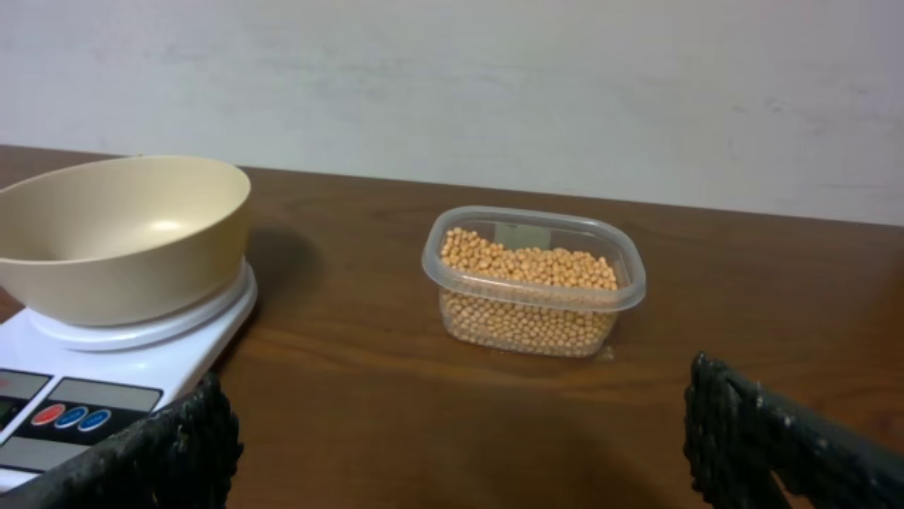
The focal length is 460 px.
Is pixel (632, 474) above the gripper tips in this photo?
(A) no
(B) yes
(A)
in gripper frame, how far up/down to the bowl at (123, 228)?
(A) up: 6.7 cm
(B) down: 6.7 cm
(B)
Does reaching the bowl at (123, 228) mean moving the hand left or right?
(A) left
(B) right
(A)
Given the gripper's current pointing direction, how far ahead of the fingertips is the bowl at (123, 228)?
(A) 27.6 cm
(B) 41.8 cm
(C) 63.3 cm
(A)
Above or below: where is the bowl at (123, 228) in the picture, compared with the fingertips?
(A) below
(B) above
(B)
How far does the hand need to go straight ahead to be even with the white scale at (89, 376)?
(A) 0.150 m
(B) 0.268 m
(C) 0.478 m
(A)
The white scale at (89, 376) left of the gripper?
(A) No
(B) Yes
(B)
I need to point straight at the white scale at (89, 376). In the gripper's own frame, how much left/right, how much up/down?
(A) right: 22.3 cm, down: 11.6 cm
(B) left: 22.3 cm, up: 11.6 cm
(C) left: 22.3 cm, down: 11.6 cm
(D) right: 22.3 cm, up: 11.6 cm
(C)
